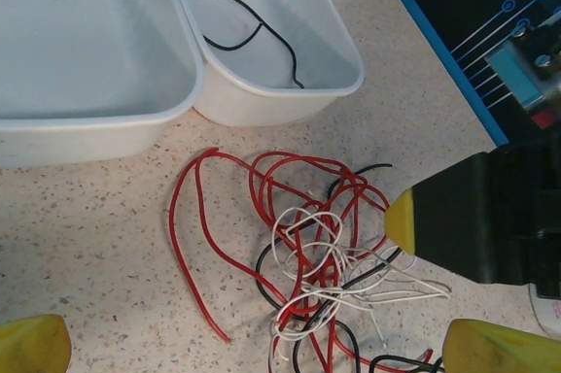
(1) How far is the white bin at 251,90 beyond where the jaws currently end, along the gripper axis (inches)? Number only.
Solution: 7.7
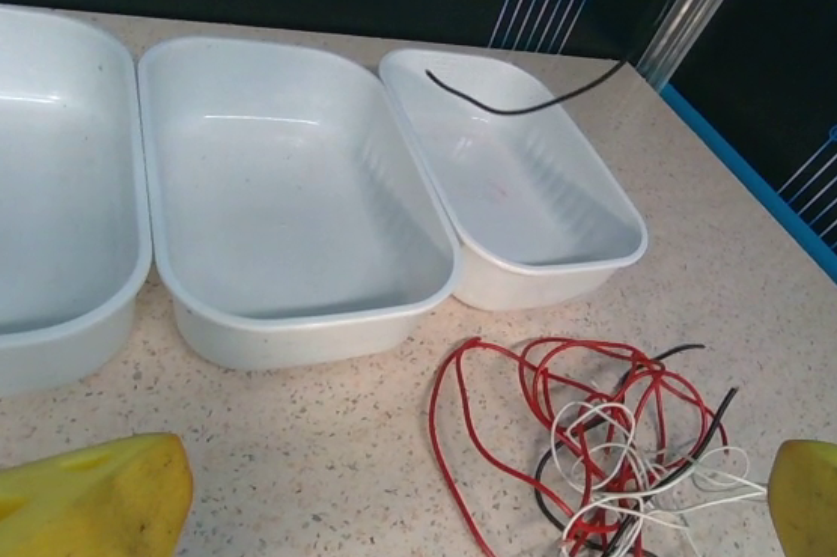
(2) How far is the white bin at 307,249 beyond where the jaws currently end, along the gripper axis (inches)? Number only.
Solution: 11.1
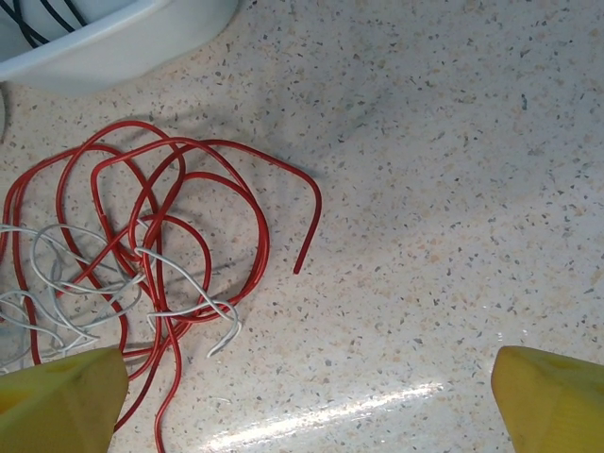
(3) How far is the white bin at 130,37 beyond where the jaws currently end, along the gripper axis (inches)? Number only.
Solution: 4.5
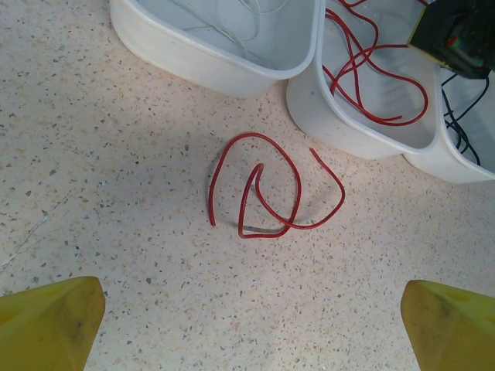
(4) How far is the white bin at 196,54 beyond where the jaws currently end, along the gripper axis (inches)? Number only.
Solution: 6.2
